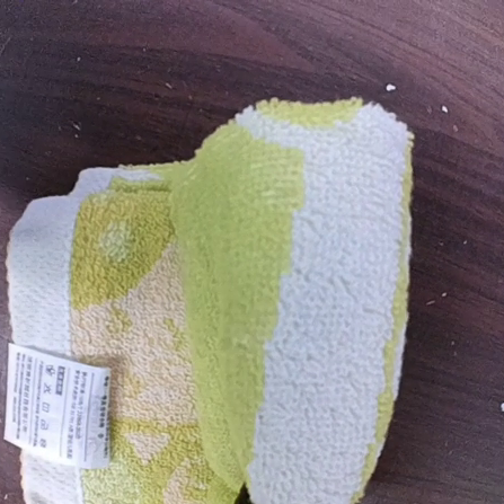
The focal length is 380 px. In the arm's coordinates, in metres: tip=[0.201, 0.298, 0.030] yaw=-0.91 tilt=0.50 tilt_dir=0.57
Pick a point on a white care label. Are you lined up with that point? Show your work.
White care label: at (58, 397)
Going straight down, the gripper lands at: (293, 445)
Gap right in the picture ≈ -0.062 m
Gap up in the picture ≈ 0.021 m
Picture right, in the arm's axes = (cos(yaw), sin(yaw)) = (cos(-0.91), sin(-0.91)) = (0.614, -0.790)
Picture up, in the arm's axes = (-sin(yaw), cos(yaw)) = (0.790, 0.614)
Move = gap right × picture right + gap up × picture up = -0.062 × (0.614, -0.790) + 0.021 × (0.790, 0.614) = (-0.021, 0.062) m
Target = tip + move = (0.201, 0.298) + (-0.021, 0.062) = (0.180, 0.360) m
Distance to move = √((-0.021)² + 0.062²) = 0.065 m
Lined up (within 0.02 m)? 0.065 ≥ 0.02, so no
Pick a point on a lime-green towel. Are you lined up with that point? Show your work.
Lime-green towel: at (233, 279)
Going straight down, the gripper lands at: (293, 445)
Gap right in the picture ≈ -0.011 m
Gap up in the picture ≈ 0.051 m
Picture right, in the arm's axes = (cos(yaw), sin(yaw)) = (cos(-0.91), sin(-0.91)) = (0.614, -0.790)
Picture up, in the arm's axes = (-sin(yaw), cos(yaw)) = (0.790, 0.614)
Move = gap right × picture right + gap up × picture up = -0.011 × (0.614, -0.790) + 0.051 × (0.790, 0.614) = (0.034, 0.040) m
Target = tip + move = (0.201, 0.298) + (0.034, 0.040) = (0.235, 0.338) m
Distance to move = √(0.034² + 0.040²) = 0.052 m
Lined up (within 0.02 m)? 0.052 ≥ 0.02, so no
